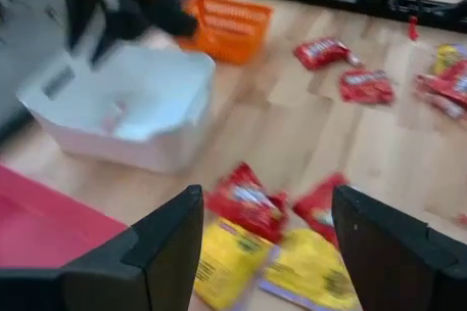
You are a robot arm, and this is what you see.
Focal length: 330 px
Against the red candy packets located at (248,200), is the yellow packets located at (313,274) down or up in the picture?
down

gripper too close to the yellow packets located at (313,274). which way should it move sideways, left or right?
left

